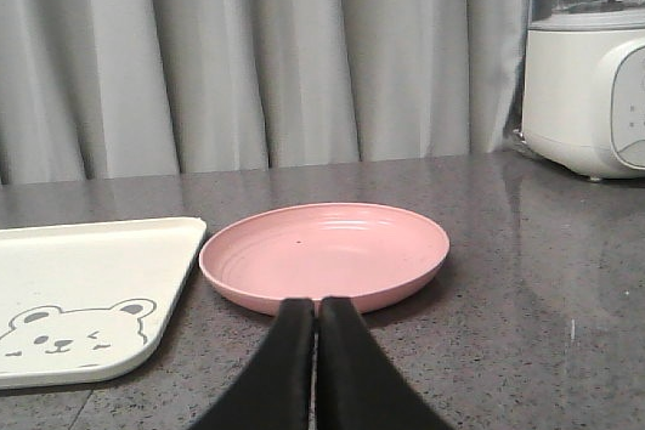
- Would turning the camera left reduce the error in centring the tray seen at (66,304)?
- yes
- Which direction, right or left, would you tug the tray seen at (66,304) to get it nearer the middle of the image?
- right
